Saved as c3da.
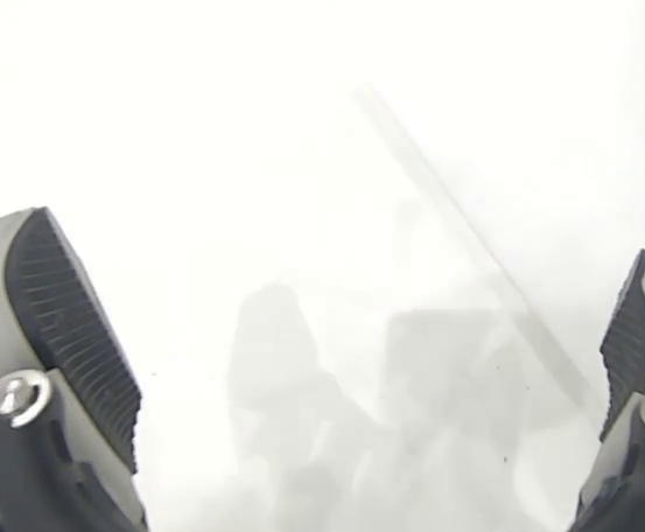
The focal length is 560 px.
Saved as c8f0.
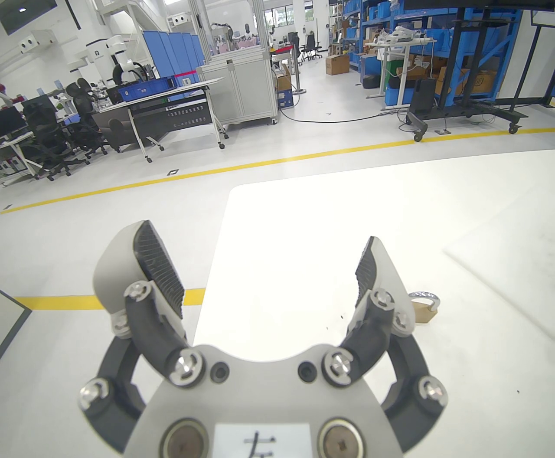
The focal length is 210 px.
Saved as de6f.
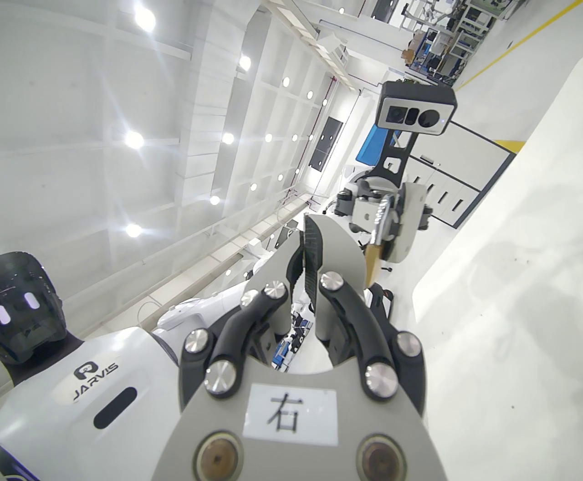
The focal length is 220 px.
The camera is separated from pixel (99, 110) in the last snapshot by 254 cm.
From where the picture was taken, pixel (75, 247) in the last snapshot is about 304 cm away.
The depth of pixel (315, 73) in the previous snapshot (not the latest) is 599 cm.
